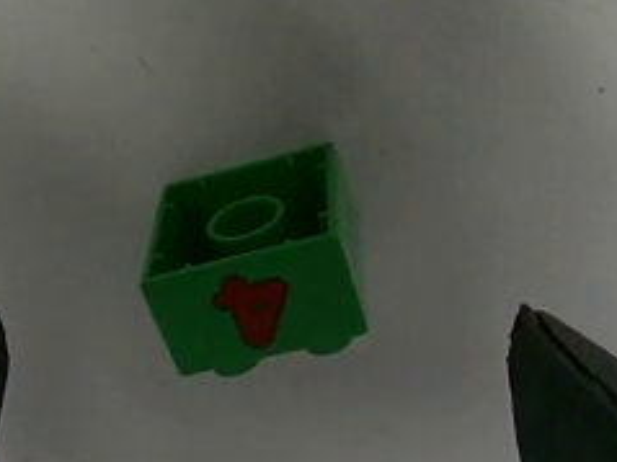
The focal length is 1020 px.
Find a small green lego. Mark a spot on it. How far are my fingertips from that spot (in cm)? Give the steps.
Where the fingertips would meet: pixel (254, 329), depth ≈ 14.9 cm
Small green lego: pixel (254, 251), depth ≈ 16.0 cm
Forward = object depth − fingertip depth = 16.0 − 14.9 = 1.1 cm
Right of the fingertips ≈ -0.1 cm
Down from the fingertips ≈ -1.1 cm
Total distance = √(forward² + right² + down²) = √(1.1² + (-0.1)² + (-1.1)²) = 1.6 cm
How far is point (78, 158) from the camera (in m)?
0.180
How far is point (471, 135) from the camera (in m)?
0.177
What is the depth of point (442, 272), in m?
0.192
